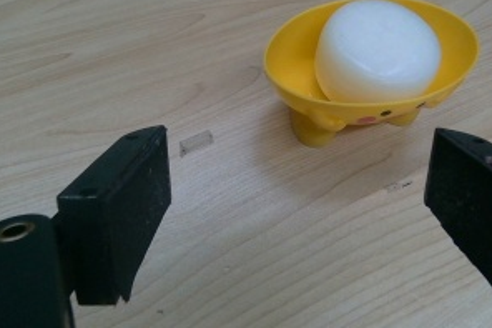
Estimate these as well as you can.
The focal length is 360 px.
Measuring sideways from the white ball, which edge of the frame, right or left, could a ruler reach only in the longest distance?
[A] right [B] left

B

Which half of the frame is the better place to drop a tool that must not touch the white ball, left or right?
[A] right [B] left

B

